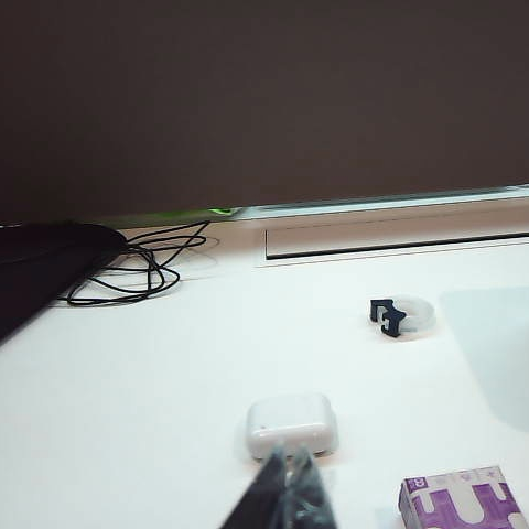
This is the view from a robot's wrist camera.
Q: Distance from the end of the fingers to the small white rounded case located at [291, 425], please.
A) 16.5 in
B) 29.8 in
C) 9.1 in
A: C
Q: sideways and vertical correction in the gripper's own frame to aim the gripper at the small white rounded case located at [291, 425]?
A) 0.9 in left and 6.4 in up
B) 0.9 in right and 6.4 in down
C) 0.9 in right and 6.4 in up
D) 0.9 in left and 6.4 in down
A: D
